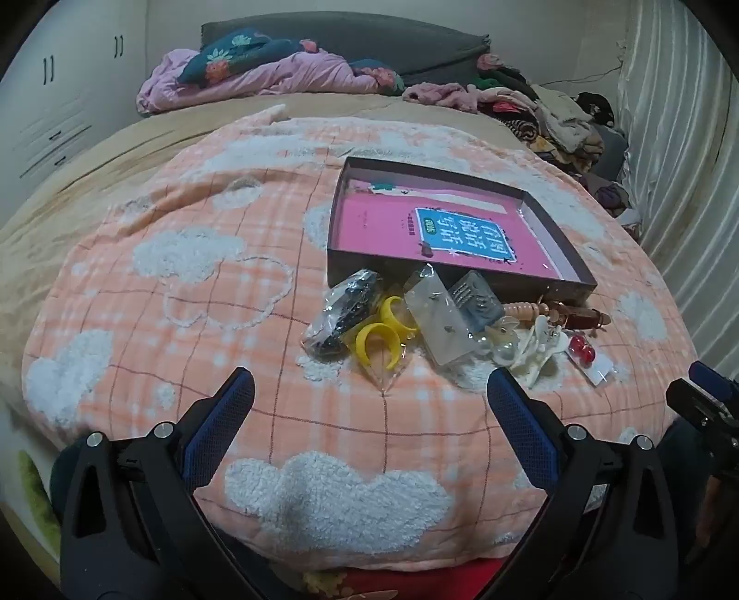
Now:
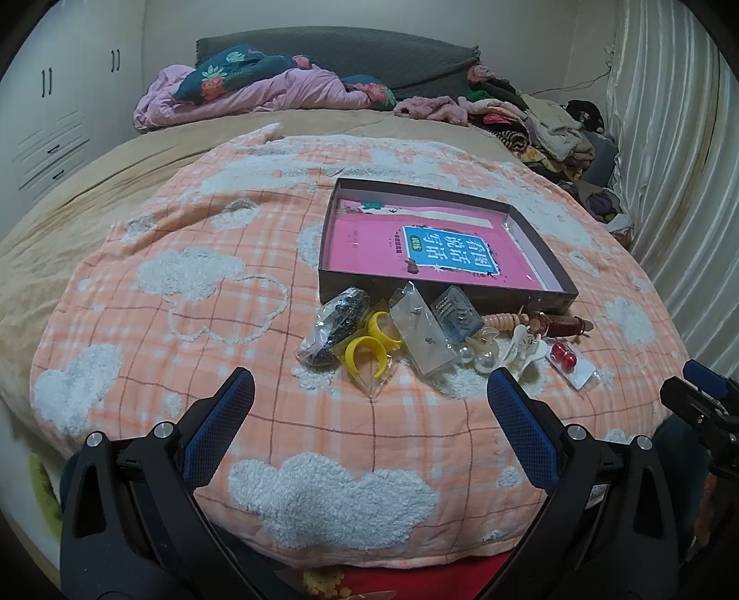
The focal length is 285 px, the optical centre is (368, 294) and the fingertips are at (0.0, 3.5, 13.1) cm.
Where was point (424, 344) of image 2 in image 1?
[443, 333]
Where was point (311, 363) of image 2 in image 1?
[317, 351]
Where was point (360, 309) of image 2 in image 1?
[372, 293]
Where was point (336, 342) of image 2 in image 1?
[346, 329]
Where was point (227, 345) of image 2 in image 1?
[224, 331]
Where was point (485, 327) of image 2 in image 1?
[505, 316]
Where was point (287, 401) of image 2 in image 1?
[290, 393]
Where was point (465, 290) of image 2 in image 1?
[485, 276]
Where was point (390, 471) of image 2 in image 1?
[402, 472]
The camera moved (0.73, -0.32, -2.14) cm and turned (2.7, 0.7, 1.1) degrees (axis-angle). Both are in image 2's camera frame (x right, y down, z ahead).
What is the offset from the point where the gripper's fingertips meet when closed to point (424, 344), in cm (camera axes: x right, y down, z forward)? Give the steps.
In image 1: (443, 333)
Lens distortion: small
Corrected for the turn = (443, 333) rotated by (-2.7, -0.7, -1.1) degrees = (441, 345)
Disparity in x = 441 - 424 = 17 px
Pixels from centre = 441 - 368 = 73 px
Depth = (focal length × move right - pixels from centre × move ahead) / disparity = (285 × 0.73 - 73 × (-2.14)) / 17 = (208.05 - (-156.22)) / 17 = 364.27 / 17 = 21.4 cm
Right of the camera ≈ 4.3 cm
Down from the camera ≈ 3.9 cm
From the fingertips = (right, down, depth) - fingertips = (4.3, 3.9, 21.4) - (0.0, 3.5, 13.1) = (4.3, 0.4, 8.3) cm
Between the fingers? no
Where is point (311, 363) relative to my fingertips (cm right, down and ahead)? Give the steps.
In image 1: (317, 351)
Lens distortion: small
Corrected for the turn = (317, 351) rotated by (-2.7, -0.7, -1.1) degrees = (314, 366)
Disparity in x = 314 - 311 = 3 px, too small to triangulate
Depth ≈ 22.1 cm
Right of the camera ≈ -4.6 cm
Down from the camera ≈ 5.5 cm
From the fingertips = (right, down, depth) - fingertips = (-4.6, 5.5, 22.1) - (0.0, 3.5, 13.1) = (-4.6, 2.0, 9.0) cm
Between the fingers? no
